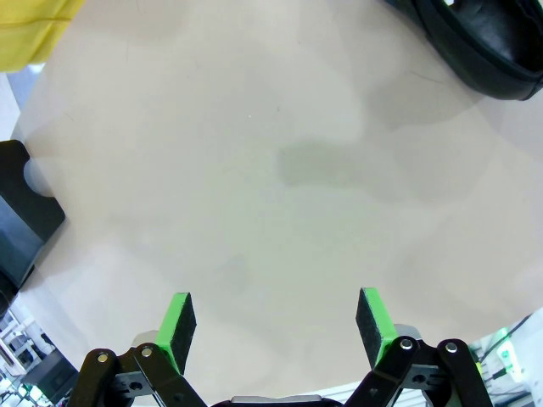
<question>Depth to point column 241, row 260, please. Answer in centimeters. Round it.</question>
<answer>33 centimetres.</answer>
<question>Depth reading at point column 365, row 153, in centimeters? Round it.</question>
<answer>25 centimetres.</answer>
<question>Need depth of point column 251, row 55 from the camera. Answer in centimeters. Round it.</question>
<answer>24 centimetres.</answer>
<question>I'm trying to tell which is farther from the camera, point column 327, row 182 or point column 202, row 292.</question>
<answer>Point column 202, row 292.</answer>
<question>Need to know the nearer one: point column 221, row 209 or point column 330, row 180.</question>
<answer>Point column 330, row 180.</answer>
